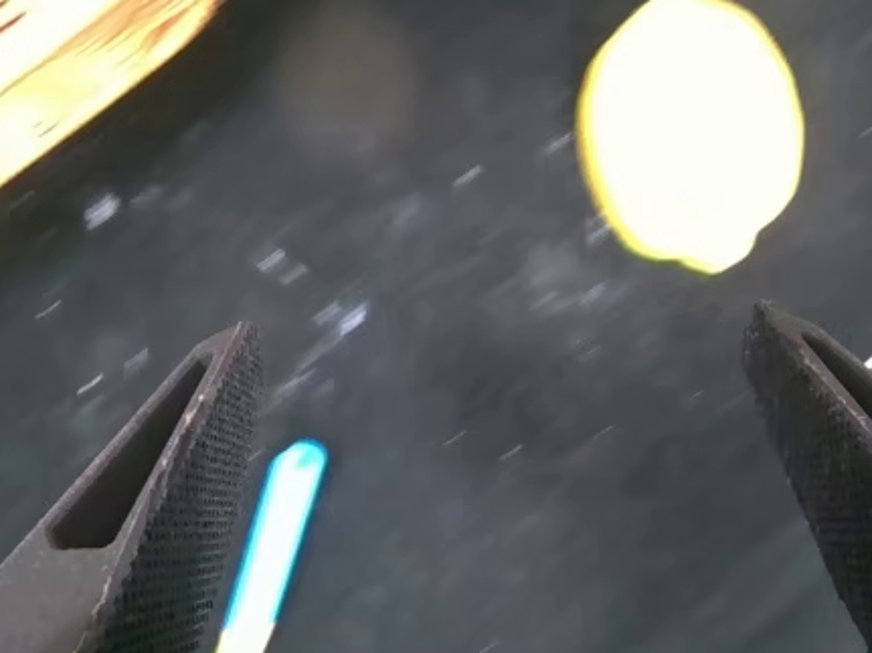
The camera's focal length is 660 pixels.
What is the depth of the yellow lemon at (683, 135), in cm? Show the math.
True span ≈ 7.3 cm
Endpoints: (577, 135), (802, 135)
Span in pixels = 802 - 577 = 225 px
Distance = focal length * true span / span in pixels = 660 * 7.3 / 225 = 21.4 cm
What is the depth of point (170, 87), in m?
0.214
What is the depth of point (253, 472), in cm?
24.7
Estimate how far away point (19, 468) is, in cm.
23.0
